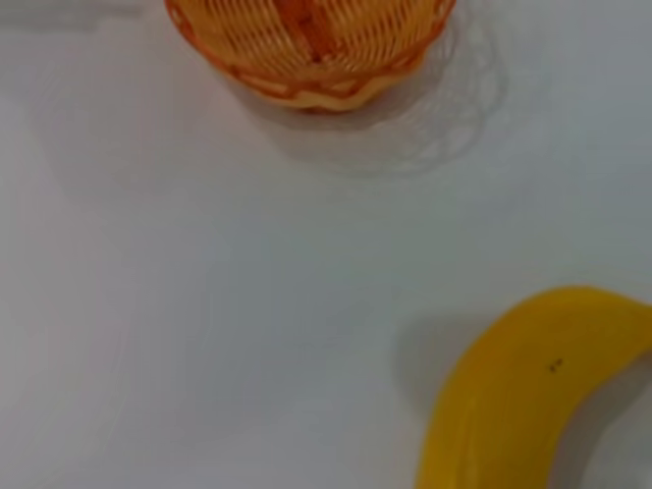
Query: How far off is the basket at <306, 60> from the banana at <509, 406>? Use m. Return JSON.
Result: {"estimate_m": 0.173}
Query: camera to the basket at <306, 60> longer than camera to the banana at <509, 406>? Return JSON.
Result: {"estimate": true}
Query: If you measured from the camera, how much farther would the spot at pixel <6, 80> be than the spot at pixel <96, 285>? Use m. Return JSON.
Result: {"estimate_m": 0.050}
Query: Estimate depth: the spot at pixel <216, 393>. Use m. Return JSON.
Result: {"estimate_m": 0.219}
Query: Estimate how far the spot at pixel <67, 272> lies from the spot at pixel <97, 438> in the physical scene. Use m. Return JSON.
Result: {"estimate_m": 0.067}
